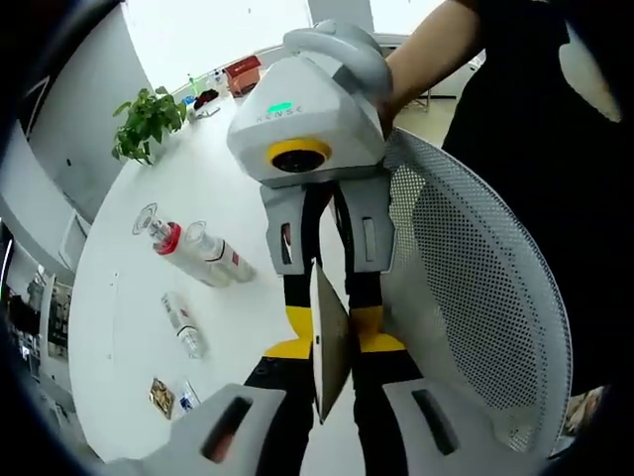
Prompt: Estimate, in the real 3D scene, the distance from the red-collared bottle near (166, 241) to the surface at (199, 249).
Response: 43 millimeters

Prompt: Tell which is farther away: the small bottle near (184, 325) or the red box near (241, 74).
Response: The red box

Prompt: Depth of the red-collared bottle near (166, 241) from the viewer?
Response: 192 millimeters

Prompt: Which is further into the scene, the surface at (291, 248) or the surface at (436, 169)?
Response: The surface at (436, 169)

